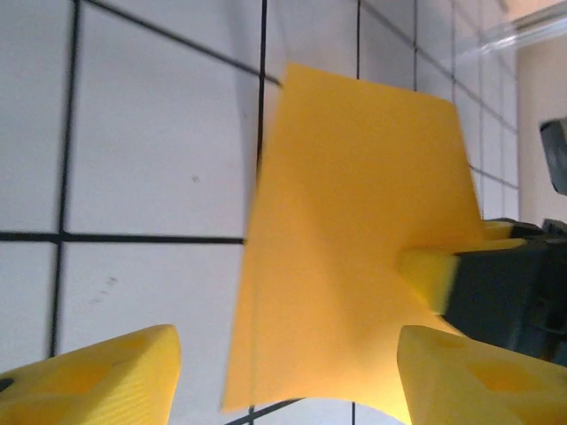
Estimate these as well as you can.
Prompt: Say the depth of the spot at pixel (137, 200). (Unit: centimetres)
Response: 15.8

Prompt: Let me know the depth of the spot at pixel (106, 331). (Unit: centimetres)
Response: 14.8

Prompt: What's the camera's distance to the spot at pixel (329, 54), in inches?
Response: 10.1

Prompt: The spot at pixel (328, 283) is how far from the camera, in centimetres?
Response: 22.8

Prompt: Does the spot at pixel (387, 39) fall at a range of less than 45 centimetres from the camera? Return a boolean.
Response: true

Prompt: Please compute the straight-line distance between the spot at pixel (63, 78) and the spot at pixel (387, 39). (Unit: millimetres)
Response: 276

